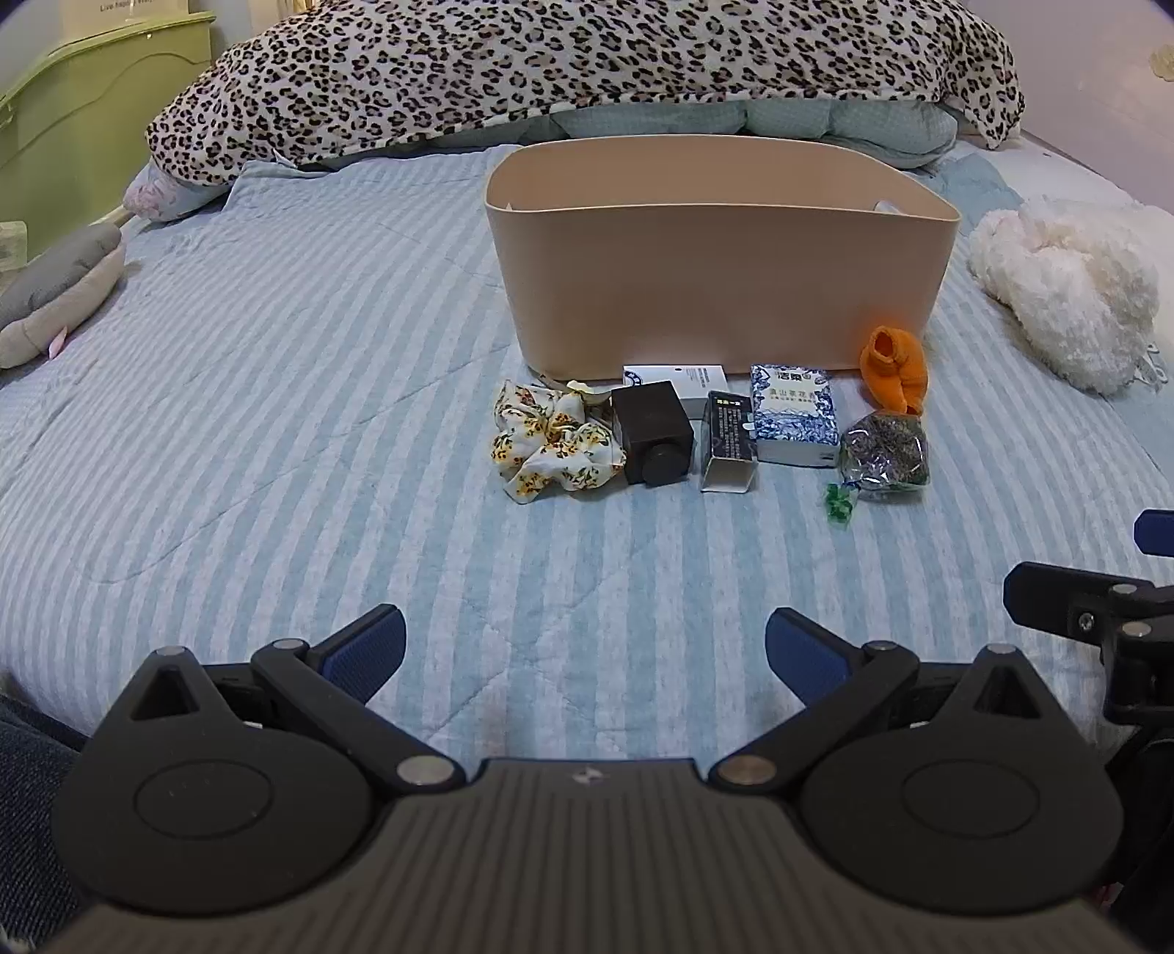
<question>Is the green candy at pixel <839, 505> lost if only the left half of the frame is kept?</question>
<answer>yes</answer>
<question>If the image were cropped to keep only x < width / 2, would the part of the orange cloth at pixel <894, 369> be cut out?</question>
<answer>yes</answer>
